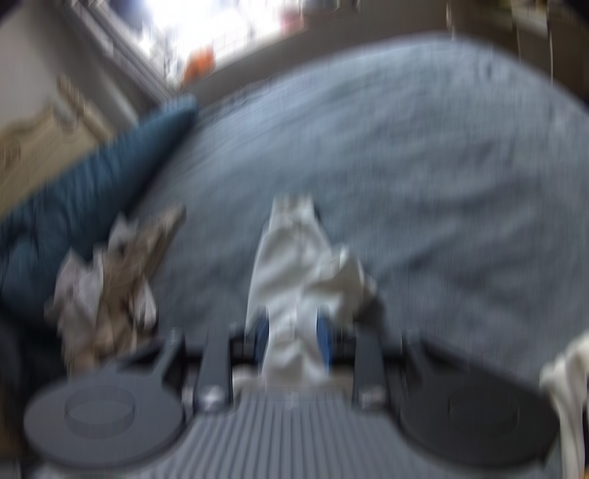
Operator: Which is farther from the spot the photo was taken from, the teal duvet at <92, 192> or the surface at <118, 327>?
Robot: The teal duvet at <92, 192>.
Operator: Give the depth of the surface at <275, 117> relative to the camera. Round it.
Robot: 31 inches.
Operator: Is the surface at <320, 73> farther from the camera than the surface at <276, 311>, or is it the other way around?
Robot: The surface at <320, 73>.
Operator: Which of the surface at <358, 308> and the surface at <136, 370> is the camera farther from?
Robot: The surface at <358, 308>.
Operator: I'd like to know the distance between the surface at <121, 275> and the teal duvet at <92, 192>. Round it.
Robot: 17 inches.
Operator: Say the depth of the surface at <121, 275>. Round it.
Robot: 24 inches.
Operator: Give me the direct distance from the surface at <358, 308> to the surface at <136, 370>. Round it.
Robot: 11 inches.
